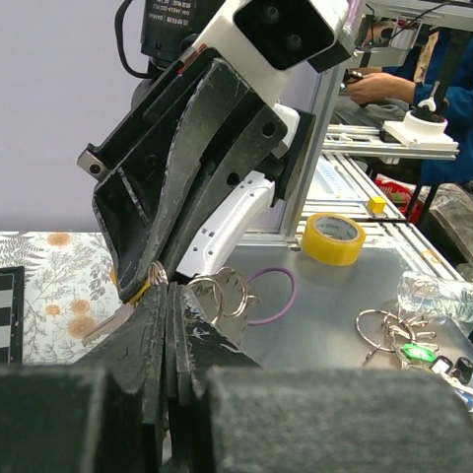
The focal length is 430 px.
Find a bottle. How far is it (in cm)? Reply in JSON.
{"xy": [468, 301], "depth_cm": 64.0}
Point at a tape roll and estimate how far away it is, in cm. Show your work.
Location: (333, 236)
Opposite edges: (304, 230), (360, 248)
Apparent size = √((360 − 304)² + (248 − 230)²) = 59 px
Actual size ≈ 10.1 cm
Distance = focal length × actual size / apparent size = 430 × 10.1 / 59 = 73.6 cm
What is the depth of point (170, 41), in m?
0.271
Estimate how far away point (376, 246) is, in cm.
81.8
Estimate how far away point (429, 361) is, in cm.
58.6
